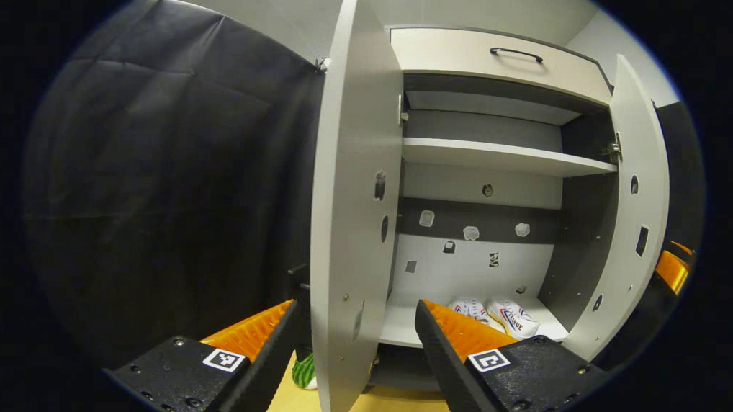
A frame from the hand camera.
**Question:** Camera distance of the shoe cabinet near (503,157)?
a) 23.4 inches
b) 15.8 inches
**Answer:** b

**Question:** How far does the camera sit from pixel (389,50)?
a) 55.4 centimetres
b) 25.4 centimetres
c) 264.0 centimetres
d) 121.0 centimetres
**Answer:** b

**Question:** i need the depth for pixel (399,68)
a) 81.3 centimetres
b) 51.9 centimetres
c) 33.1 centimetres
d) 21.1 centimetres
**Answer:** c

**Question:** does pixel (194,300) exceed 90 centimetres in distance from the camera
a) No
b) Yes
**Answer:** a

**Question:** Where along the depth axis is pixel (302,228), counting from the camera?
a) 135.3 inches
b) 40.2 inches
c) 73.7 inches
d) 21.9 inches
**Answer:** b

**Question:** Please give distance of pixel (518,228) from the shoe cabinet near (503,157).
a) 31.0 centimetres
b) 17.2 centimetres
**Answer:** a

